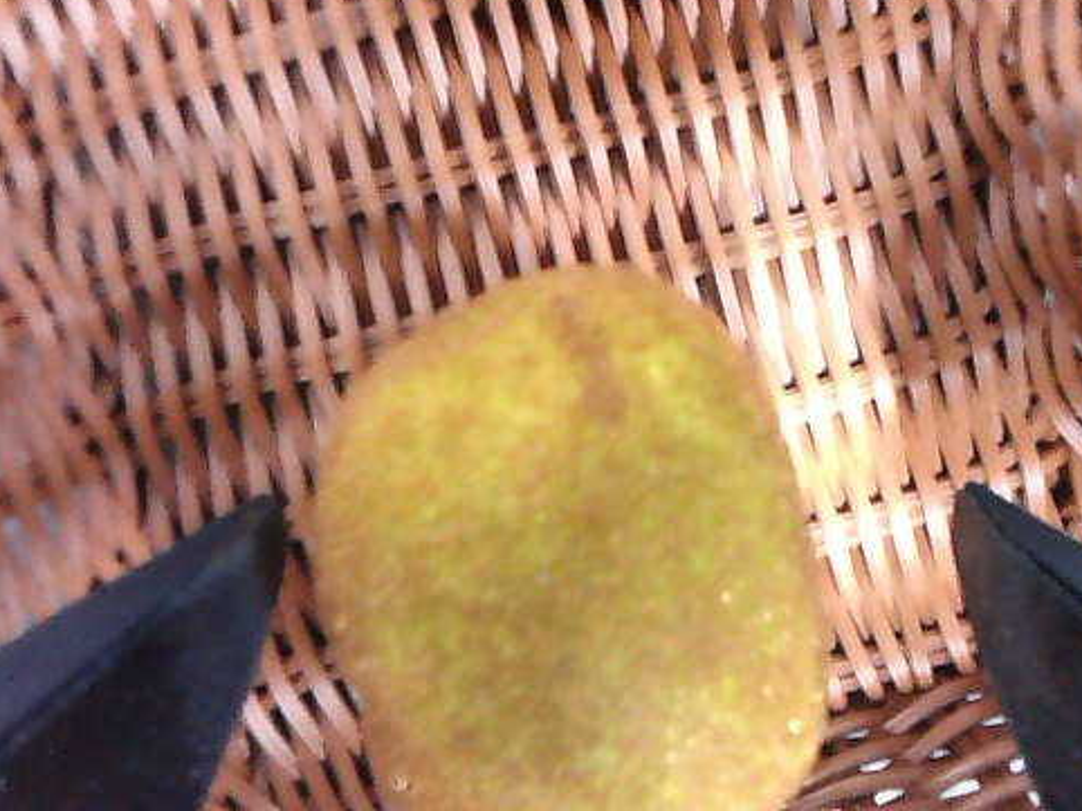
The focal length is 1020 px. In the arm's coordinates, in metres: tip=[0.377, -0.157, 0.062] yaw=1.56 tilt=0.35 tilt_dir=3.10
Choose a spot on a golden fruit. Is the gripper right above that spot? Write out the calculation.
Golden fruit: at (573, 544)
Spot straight below the gripper: (631, 518)
Gap right in the image ~ -0.006 m
Gap up in the image ~ 0.003 m
Image right, in the arm's axes = (cos(yaw), sin(yaw)) = (cos(1.56), sin(1.56)) = (0.011, 1.000)
Image up, in the arm's axes = (-sin(yaw), cos(yaw)) = (-1.000, 0.011)
Move = gap right * image right + gap up * image up = -0.006 * (0.011, 1.000) + 0.003 * (-1.000, 0.011) = (-0.003, -0.006) m
Target = tip + move = (0.377, -0.157) + (-0.003, -0.006) = (0.374, -0.163) m
Length of the move = sqrt((-0.003)**2 + (-0.006)**2) = 0.007 m
Lined up (within 0.02 m)? 0.007 < 0.02, so yes
